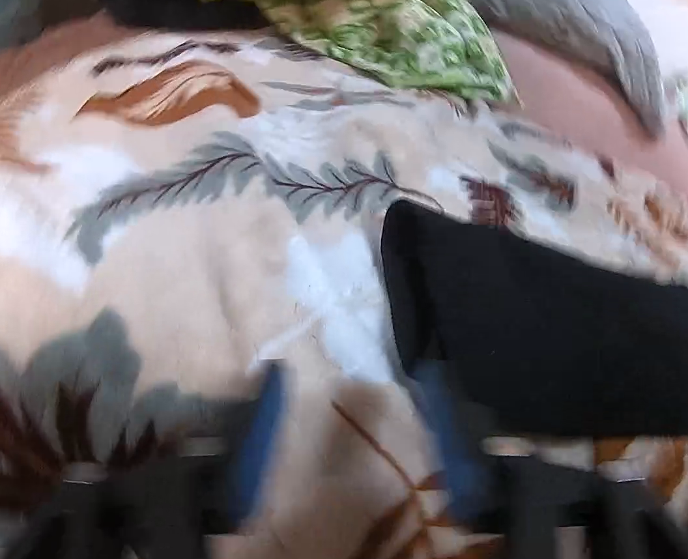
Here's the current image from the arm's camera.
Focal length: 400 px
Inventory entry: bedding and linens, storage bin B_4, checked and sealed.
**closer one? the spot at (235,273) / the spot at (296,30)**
the spot at (235,273)

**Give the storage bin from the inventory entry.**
Bin B_4

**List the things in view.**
A leaf-patterned cloth, a black fabric item, a green and white patterned cloth, some grey fabric and the gripper's blue-tipped jaws.

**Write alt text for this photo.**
A gripper with two jaws reaches over a cream leaf-print cloth with a dark piece of fabric lying on it.

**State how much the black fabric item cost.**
The photo can't tell me what the black fabric item cost.

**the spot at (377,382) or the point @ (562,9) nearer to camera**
the spot at (377,382)

